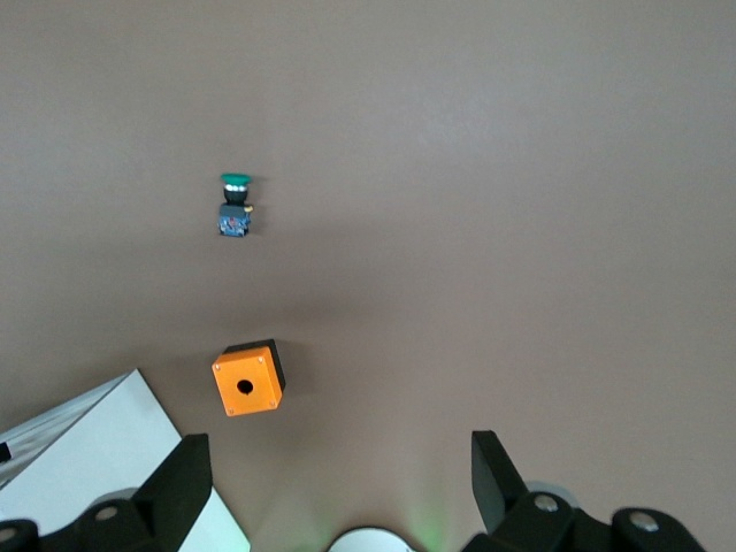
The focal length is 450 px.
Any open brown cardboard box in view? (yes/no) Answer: No
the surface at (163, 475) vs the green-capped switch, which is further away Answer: The green-capped switch
